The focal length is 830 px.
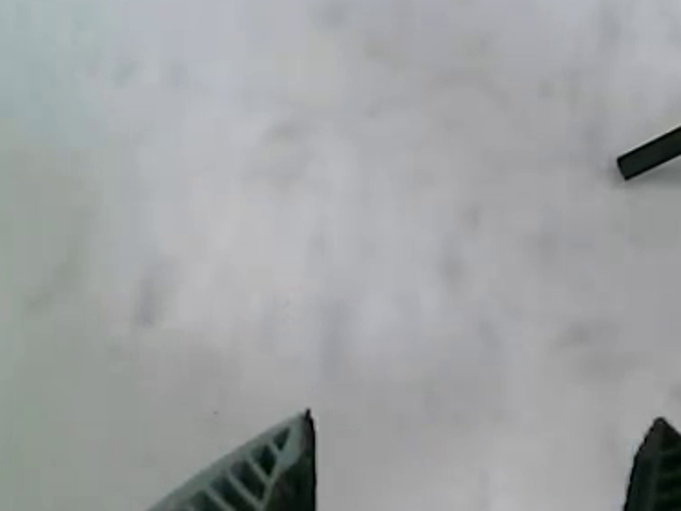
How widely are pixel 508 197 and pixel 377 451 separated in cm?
5.3

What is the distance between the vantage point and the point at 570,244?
153 millimetres

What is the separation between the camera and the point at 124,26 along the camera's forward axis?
0.176 metres

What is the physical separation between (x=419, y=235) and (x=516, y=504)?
0.052m

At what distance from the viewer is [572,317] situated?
0.491 feet

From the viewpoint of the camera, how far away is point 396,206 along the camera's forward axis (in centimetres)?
15.9

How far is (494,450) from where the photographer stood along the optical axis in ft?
0.481

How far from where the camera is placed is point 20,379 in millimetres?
164

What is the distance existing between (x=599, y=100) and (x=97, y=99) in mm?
101

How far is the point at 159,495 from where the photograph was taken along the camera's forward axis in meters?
0.155

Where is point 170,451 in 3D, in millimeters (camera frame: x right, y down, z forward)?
(-32, 37, 156)

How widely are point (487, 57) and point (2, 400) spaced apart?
0.116 meters

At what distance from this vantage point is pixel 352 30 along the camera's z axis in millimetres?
168

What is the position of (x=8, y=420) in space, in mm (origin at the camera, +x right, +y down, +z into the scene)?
(-65, 33, 162)

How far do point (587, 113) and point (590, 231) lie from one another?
0.075 ft

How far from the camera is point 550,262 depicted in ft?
0.500

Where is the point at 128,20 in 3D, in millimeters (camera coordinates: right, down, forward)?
(-45, -49, 177)

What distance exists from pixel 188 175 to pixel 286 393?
48 mm
